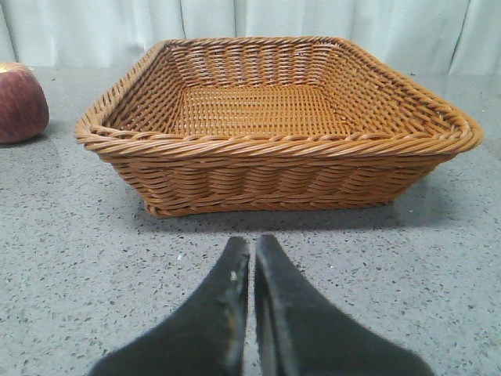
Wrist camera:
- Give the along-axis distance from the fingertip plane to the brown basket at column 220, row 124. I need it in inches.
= 10.9
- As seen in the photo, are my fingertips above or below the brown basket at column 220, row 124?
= below
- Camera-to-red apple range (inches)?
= 13.5
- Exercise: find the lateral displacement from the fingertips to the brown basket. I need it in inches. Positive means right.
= -1.0
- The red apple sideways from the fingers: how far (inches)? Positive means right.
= -7.7
